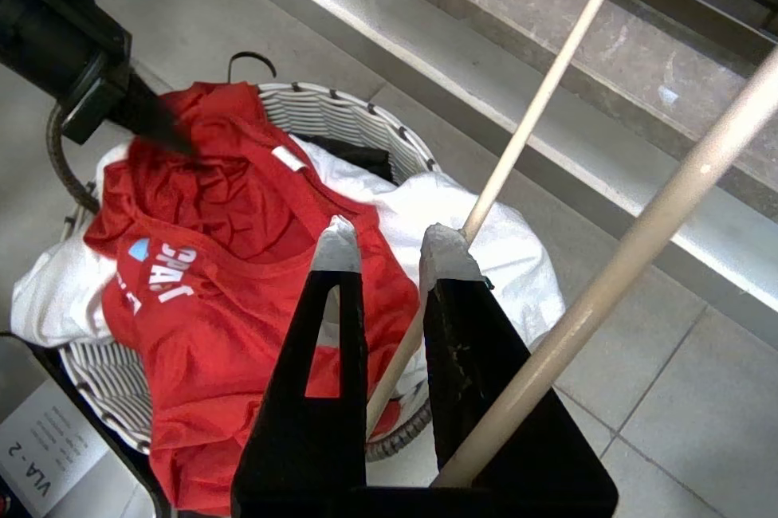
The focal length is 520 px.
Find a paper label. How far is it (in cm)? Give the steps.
Pixel: (45, 447)
Opposite edges: (8, 484), (81, 414)
Size in the image = sqrt((81 - 8)**2 + (484 - 414)**2) = 101 px
Actual size ~ 9.8 cm
Distance from the camera = focal length * actual size / size in the image = 520 * 9.8 / 101 = 50.5 cm
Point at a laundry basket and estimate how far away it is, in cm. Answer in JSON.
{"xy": [314, 110], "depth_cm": 51.0}
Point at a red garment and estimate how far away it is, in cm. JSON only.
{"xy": [211, 221], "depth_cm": 41.3}
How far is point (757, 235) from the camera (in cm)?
57.6
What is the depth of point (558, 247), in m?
0.77
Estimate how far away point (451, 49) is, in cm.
69.8
